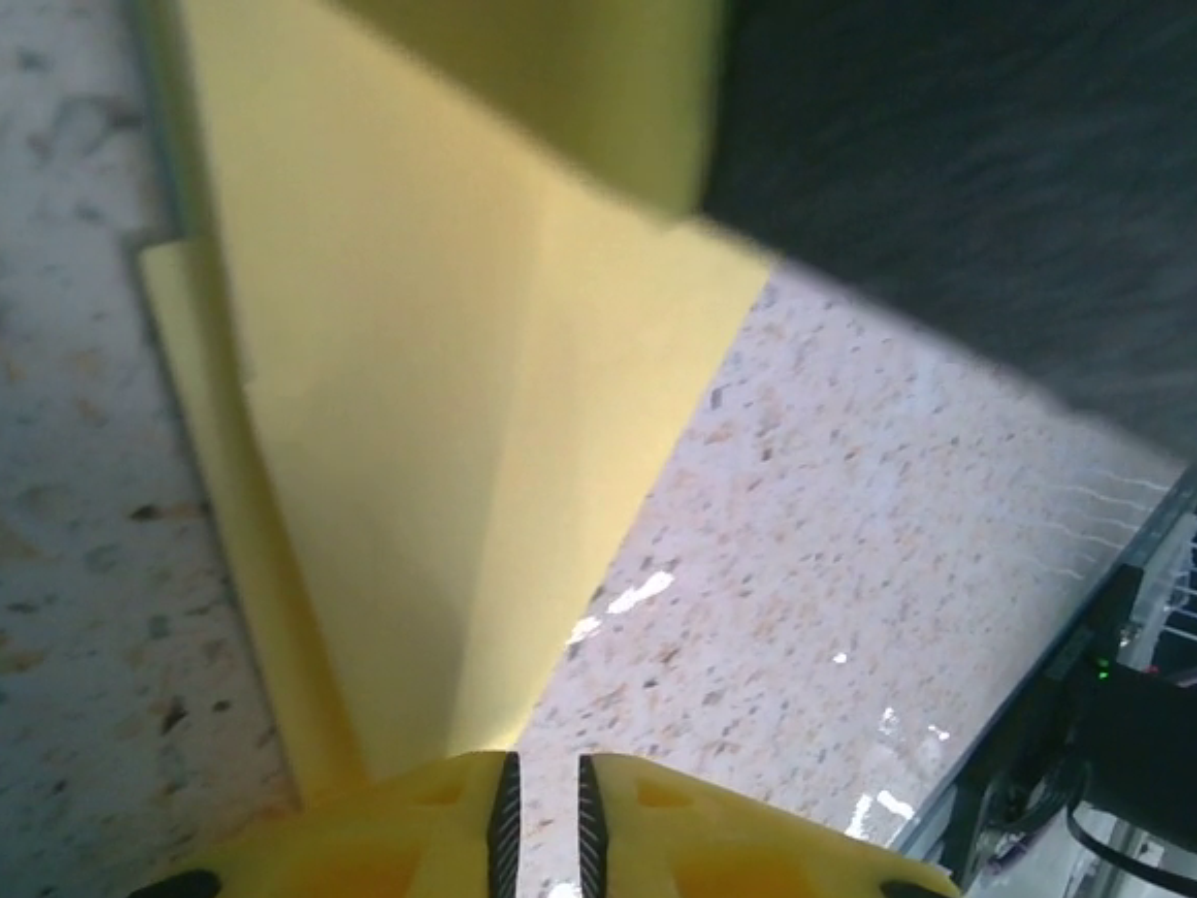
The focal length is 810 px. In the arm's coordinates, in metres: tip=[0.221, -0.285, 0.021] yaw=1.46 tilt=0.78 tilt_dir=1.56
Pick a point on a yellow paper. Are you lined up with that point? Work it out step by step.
Yellow paper: pixel (481, 345)
Going straight down, the gripper lands at: (480, 738)
Error right in the picture ~ 0.002 m
Error up in the picture ~ 0.049 m
Picture right, in the arm's axes = (cos(yaw), sin(yaw)) = (cos(1.46), sin(1.46)) = (0.111, 0.994)
Picture up, in the arm's axes = (-sin(yaw), cos(yaw)) = (-0.994, 0.111)
Move = error right * picture right + error up * picture up = 0.002 * (0.111, 0.994) + 0.049 * (-0.994, 0.111) = (-0.048, 0.007) m
Target = tip + move = (0.221, -0.285) + (-0.048, 0.007) = (0.173, -0.278) m
Distance to move = sqrt((-0.048)**2 + 0.007**2) = 0.049 m
Lined up (within 0.02 m)? 0.049 >= 0.02, so no
